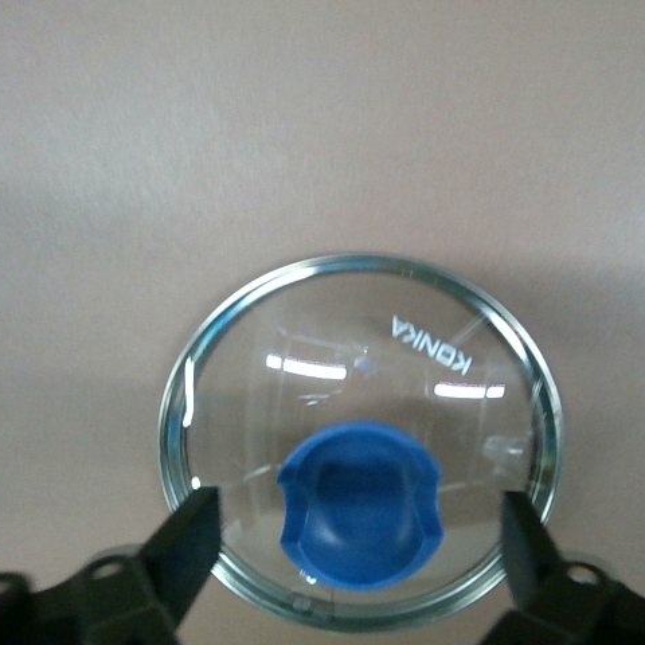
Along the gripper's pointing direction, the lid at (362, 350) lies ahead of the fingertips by 2.5in.
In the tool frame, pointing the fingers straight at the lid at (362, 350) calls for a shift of 0.1in to the left and 1.9in up.
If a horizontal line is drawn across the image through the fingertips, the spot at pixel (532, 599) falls below it.
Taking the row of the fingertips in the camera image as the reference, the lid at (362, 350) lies above it.
